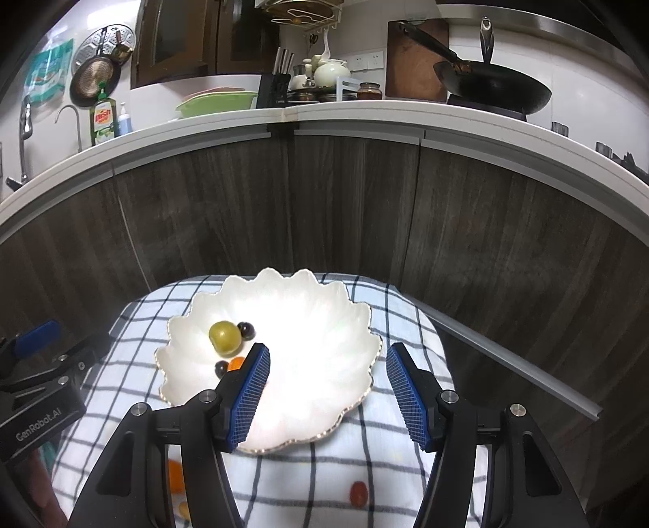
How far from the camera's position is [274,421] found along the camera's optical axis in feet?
0.832

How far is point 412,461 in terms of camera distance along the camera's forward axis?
0.206 meters

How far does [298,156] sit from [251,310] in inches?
16.51

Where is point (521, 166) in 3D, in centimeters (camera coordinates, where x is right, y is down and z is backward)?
(28.0, -16.3, -25.3)

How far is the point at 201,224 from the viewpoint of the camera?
54.1 centimetres

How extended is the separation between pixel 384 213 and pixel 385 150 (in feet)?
0.414

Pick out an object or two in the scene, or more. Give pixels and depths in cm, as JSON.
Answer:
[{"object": "red grape", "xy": [358, 492], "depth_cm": 17.7}, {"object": "green fruit", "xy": [224, 336], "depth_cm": 31.3}, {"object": "dark grape", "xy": [246, 330], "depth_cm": 34.7}, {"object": "bowl", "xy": [316, 309], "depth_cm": 38.1}, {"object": "cloth", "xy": [390, 309], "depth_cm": 41.3}]

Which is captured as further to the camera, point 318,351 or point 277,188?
point 277,188

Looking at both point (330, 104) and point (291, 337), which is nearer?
point (291, 337)

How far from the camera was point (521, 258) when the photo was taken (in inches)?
12.22

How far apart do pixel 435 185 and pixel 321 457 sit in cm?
43.1

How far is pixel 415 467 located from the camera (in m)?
0.199

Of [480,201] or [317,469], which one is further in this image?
[480,201]

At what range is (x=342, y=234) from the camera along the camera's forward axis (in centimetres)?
59.5

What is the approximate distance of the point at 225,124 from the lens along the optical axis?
0.447 m

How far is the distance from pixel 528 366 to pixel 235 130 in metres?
0.815

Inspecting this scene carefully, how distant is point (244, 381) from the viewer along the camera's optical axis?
8.8 centimetres

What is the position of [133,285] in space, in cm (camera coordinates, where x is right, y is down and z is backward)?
(-45.6, 1.5, -46.0)
